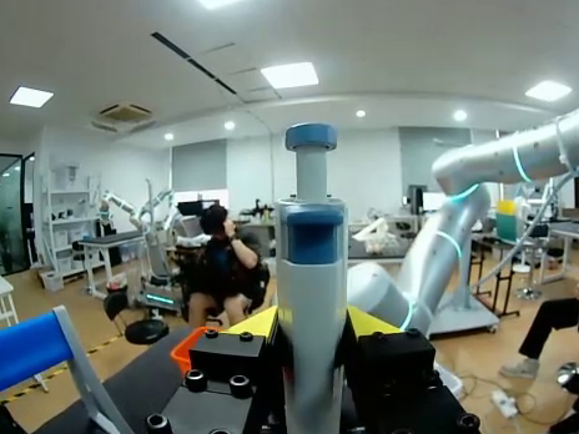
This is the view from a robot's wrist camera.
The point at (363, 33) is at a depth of 1.9 m.
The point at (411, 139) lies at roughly 4.8 m from the camera.
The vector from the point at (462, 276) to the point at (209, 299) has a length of 2.1 m.
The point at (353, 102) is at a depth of 3.6 m.
